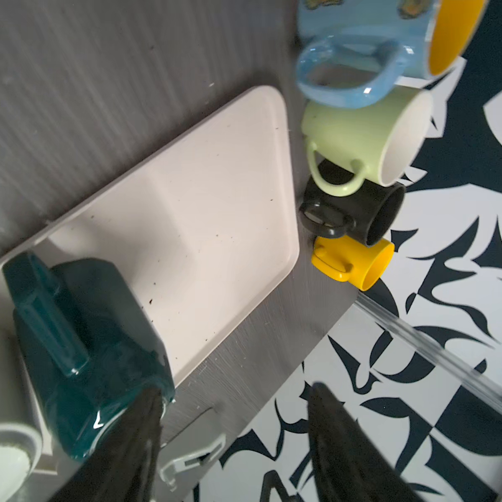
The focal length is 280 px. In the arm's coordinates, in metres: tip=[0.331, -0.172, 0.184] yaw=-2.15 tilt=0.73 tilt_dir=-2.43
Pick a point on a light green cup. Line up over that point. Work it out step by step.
Light green cup: at (370, 138)
Where the gripper would land: (69, 199)
Error right in the image ≈ 0.229 m
Error up in the image ≈ 0.013 m
Image right, in the arm's axes = (cos(yaw), sin(yaw)) = (cos(-2.15), sin(-2.15)) = (-0.547, -0.837)
Image up, in the arm's axes = (-sin(yaw), cos(yaw)) = (0.837, -0.547)
Move = error right × image right + error up × image up = 0.229 × (-0.547, -0.837) + 0.013 × (0.837, -0.547) = (-0.114, -0.199) m
Target = tip + move = (0.331, -0.172) + (-0.114, -0.199) = (0.217, -0.371) m
Length of the move = √((-0.114)² + (-0.199)²) = 0.229 m
Lined up before the move (within 0.02 m)? 0.229 ≥ 0.02, so no
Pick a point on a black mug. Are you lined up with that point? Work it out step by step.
Black mug: at (359, 215)
Where the gripper would land: (69, 199)
Error right in the image ≈ 0.269 m
Error up in the image ≈ -0.081 m
Image right, in the arm's axes = (cos(yaw), sin(yaw)) = (cos(-2.15), sin(-2.15)) = (-0.547, -0.837)
Image up, in the arm's axes = (-sin(yaw), cos(yaw)) = (0.837, -0.547)
Move = error right × image right + error up × image up = 0.269 × (-0.547, -0.837) + (-0.081) × (0.837, -0.547) = (-0.215, -0.181) m
Target = tip + move = (0.331, -0.172) + (-0.215, -0.181) = (0.116, -0.353) m
Length of the move = √((-0.215)² + (-0.181)²) = 0.281 m
Lined up (within 0.02 m)? 0.281 ≥ 0.02, so no
